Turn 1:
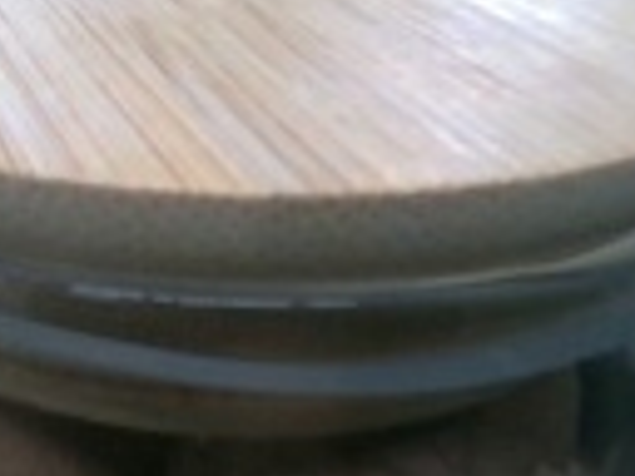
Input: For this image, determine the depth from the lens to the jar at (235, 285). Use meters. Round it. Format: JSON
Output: {"estimate_m": 0.05}
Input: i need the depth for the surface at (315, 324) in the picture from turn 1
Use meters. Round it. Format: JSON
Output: {"estimate_m": 0.05}
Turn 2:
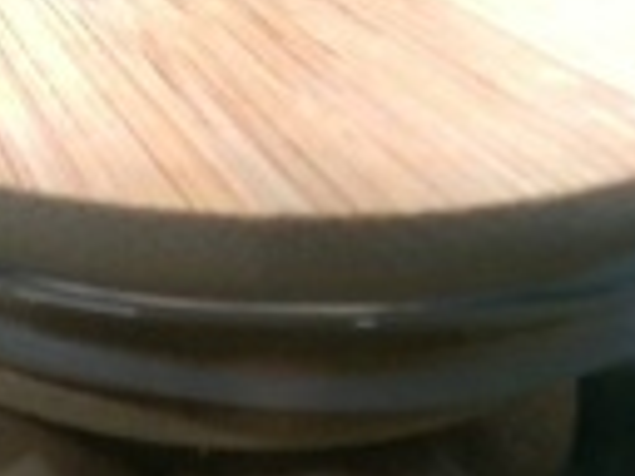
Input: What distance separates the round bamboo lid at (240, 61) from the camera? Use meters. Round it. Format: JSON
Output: {"estimate_m": 0.07}
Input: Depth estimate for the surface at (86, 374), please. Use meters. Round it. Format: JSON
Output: {"estimate_m": 0.05}
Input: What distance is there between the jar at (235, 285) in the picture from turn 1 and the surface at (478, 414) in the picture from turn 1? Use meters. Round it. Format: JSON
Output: {"estimate_m": 0.02}
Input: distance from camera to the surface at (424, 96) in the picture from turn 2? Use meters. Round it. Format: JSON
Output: {"estimate_m": 0.06}
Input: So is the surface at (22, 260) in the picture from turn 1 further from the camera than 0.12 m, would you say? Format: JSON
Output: {"estimate": false}
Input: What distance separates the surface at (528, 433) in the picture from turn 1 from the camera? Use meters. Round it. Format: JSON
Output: {"estimate_m": 0.06}
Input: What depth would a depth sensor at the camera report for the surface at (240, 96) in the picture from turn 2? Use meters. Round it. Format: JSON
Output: {"estimate_m": 0.06}
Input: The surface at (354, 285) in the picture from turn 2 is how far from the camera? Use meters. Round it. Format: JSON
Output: {"estimate_m": 0.05}
